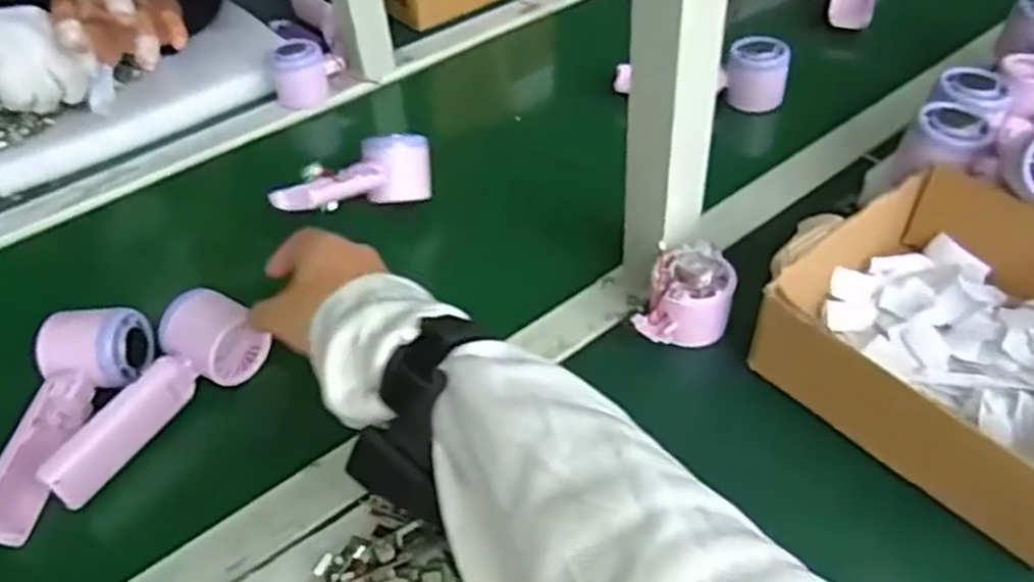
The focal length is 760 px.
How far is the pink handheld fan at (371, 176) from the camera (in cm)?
62.1
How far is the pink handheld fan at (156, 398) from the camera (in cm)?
51.2
